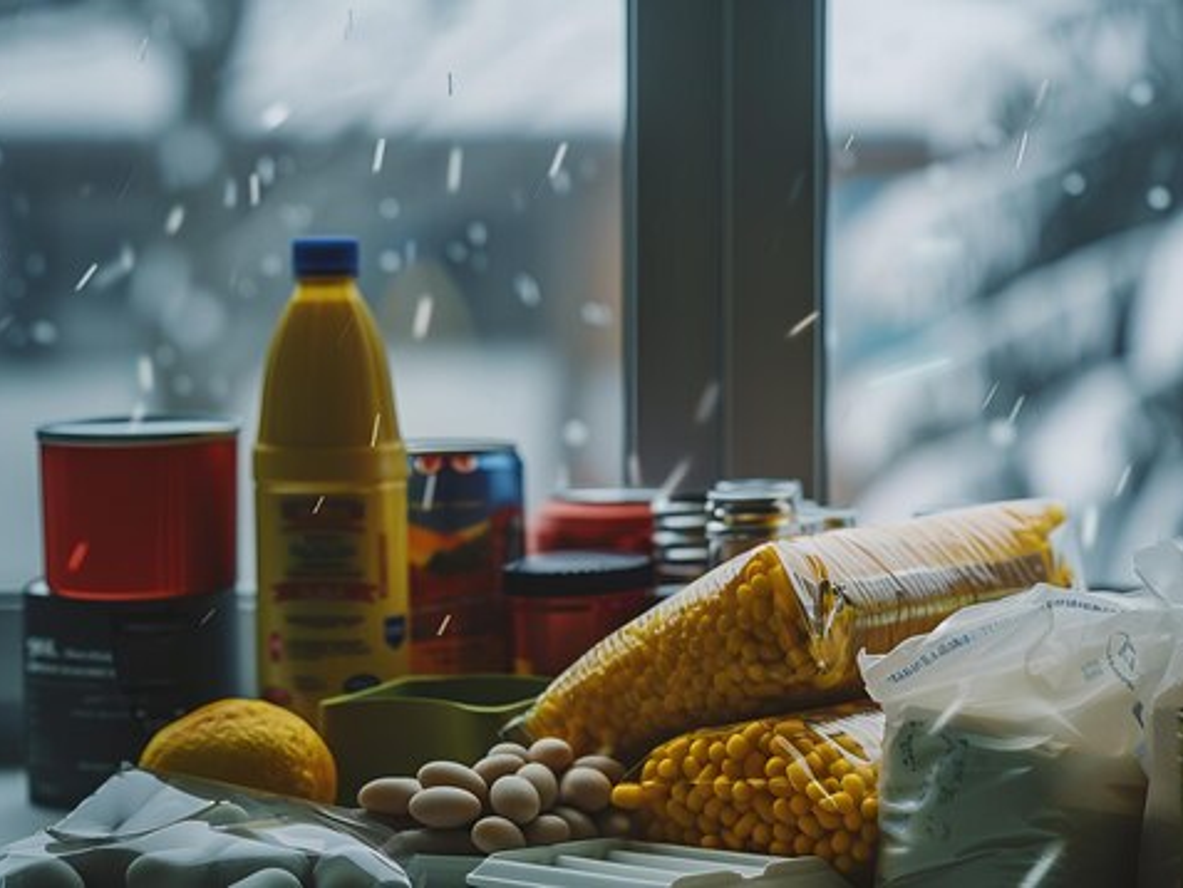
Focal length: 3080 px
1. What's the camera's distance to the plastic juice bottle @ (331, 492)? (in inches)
61.2 in
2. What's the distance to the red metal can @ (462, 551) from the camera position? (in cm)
161.8 cm
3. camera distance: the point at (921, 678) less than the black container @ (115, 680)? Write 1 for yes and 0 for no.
1
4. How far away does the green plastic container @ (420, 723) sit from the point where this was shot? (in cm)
151.6 cm
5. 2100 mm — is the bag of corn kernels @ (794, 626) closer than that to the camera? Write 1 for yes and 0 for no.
1
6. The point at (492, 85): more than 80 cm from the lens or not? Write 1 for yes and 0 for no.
1
